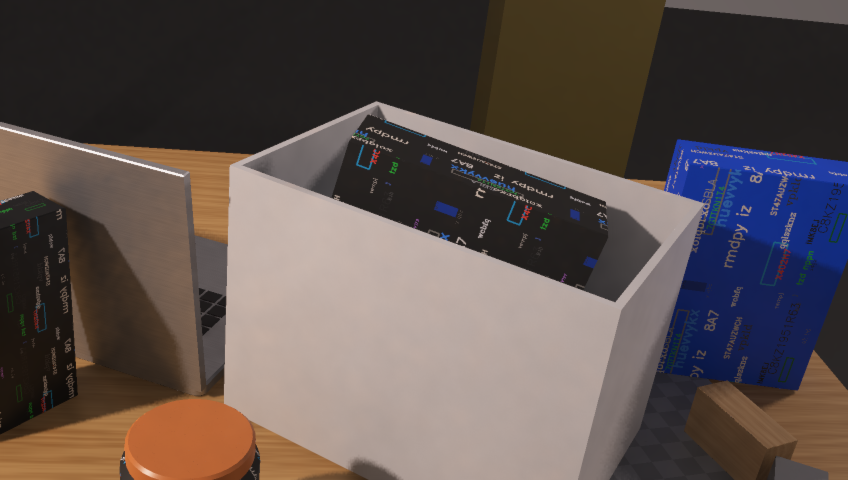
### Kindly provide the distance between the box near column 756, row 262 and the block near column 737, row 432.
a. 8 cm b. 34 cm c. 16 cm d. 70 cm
c. 16 cm

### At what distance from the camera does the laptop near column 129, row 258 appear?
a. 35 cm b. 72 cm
b. 72 cm

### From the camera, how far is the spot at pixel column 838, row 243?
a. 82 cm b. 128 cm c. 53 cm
a. 82 cm

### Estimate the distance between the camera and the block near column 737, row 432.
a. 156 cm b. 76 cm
b. 76 cm

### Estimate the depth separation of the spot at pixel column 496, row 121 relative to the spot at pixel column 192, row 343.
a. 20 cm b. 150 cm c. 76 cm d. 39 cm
b. 150 cm

